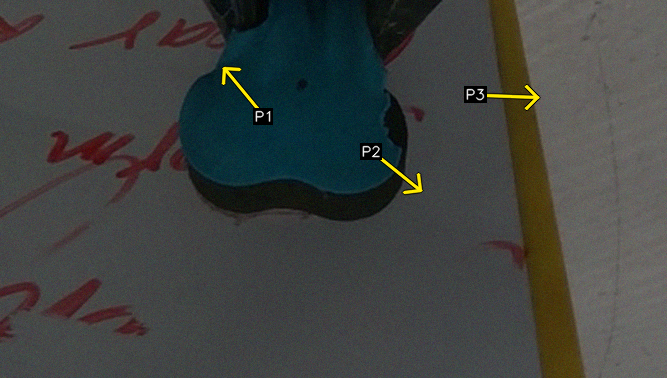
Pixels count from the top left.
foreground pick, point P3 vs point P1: point P1
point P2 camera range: 132 millimetres
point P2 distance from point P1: 41 millimetres
